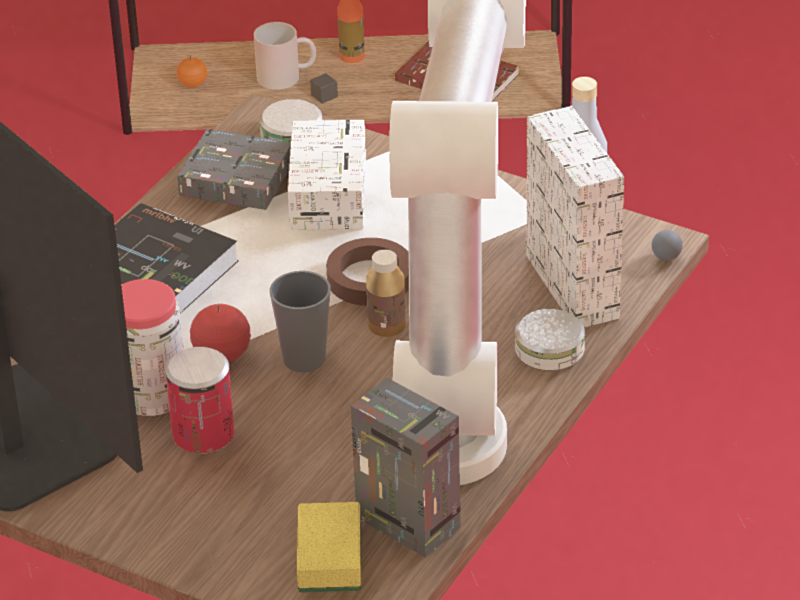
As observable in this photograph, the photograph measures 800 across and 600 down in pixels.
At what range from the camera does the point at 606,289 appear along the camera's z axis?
334.2cm

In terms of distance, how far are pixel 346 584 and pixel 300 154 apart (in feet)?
2.463

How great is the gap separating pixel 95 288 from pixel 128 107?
2.444 m

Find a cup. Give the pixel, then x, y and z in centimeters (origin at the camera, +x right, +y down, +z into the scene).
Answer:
(301, 318), at (-11.8, 2.2, 325.0)

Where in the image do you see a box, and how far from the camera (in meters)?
[574, 216], 3.264 meters

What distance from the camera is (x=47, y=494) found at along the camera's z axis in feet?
10.343

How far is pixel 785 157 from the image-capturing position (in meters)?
5.173

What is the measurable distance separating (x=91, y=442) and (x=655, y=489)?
4.873 feet

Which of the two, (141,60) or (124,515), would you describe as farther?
(141,60)

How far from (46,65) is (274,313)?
7.659ft

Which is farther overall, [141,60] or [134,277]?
[141,60]

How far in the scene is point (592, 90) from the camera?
3368mm

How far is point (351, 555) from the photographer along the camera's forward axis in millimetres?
3012

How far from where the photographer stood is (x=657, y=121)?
5276 millimetres

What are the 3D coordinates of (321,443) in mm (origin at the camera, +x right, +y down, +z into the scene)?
(-93, 170, 3214)

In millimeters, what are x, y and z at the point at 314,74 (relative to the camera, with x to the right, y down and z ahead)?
(-171, -451, 5421)

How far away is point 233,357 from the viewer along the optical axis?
3.306 m

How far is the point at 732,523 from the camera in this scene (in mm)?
4396
